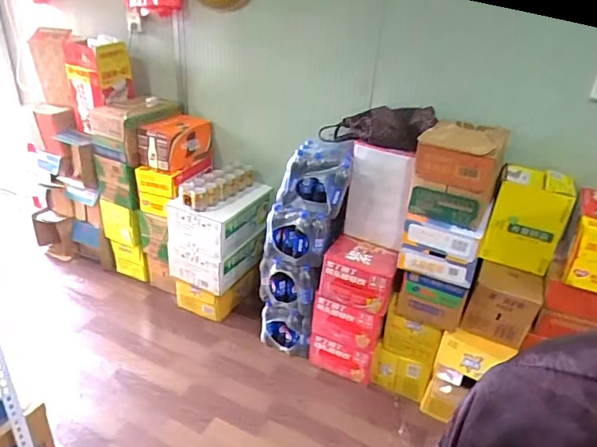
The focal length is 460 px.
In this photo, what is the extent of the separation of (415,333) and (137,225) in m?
1.427

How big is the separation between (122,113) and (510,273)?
5.801 feet

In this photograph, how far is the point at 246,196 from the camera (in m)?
2.197

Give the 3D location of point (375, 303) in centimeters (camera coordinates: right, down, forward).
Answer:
(30.5, 31.5, 179.4)

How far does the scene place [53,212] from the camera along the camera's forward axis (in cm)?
256.2

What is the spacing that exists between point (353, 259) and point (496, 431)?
1.606m

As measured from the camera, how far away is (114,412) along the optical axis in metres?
1.758

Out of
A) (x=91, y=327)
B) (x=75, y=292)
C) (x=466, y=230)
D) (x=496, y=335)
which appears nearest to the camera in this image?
(x=466, y=230)

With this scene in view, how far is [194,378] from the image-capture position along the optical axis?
6.369 ft

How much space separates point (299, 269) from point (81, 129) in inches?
50.37

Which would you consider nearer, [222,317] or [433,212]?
[433,212]

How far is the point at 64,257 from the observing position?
100.52 inches

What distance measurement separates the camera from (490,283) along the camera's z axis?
1623 millimetres

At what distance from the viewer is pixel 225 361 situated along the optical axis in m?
2.062

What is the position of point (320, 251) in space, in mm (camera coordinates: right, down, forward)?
(90, 116, 1891)

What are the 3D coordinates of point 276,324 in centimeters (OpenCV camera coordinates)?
(-9.7, 45.3, 204.8)

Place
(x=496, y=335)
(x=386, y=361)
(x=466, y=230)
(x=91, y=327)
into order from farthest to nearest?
(x=91, y=327) → (x=386, y=361) → (x=496, y=335) → (x=466, y=230)

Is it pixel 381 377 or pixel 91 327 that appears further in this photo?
pixel 91 327

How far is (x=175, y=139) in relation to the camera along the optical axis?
6.988 ft

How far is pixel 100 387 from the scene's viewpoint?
186.4cm

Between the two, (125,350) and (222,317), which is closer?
(125,350)

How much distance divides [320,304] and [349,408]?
443 mm

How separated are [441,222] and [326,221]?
1.594 ft
